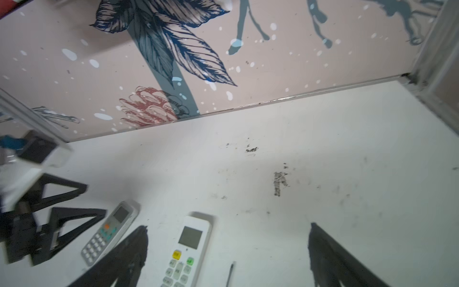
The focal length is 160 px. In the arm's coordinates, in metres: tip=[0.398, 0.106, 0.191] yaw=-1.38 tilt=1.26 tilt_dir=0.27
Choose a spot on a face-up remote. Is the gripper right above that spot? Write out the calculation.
Face-up remote: at (107, 236)
Where the gripper would land: (260, 277)
Offset right in the picture ≈ -0.283 m
Offset up in the picture ≈ 0.068 m
Picture right, in the arm's axes = (cos(yaw), sin(yaw)) = (cos(-1.38), sin(-1.38)) = (0.190, -0.982)
Picture up, in the arm's axes = (-sin(yaw), cos(yaw)) = (0.982, 0.190)
Move = offset right * picture right + offset up * picture up = -0.283 * (0.190, -0.982) + 0.068 * (0.982, 0.190) = (0.013, 0.291) m
Goal = tip + move = (0.398, 0.106) + (0.013, 0.291) = (0.411, 0.397) m
Length of the move = sqrt(0.013^2 + 0.291^2) = 0.291 m
Lined up (within 0.02 m)? 0.291 >= 0.02, so no
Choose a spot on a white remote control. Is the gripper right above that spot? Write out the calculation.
White remote control: at (182, 270)
Where the gripper would land: (260, 277)
Offset right in the picture ≈ -0.110 m
Offset up in the picture ≈ 0.010 m
Picture right, in the arm's axes = (cos(yaw), sin(yaw)) = (cos(-1.38), sin(-1.38)) = (0.190, -0.982)
Picture up, in the arm's axes = (-sin(yaw), cos(yaw)) = (0.982, 0.190)
Move = offset right * picture right + offset up * picture up = -0.110 * (0.190, -0.982) + 0.010 * (0.982, 0.190) = (-0.011, 0.110) m
Goal = tip + move = (0.398, 0.106) + (-0.011, 0.110) = (0.387, 0.216) m
Length of the move = sqrt((-0.011)^2 + 0.110^2) = 0.111 m
Lined up (within 0.02 m)? 0.111 >= 0.02, so no
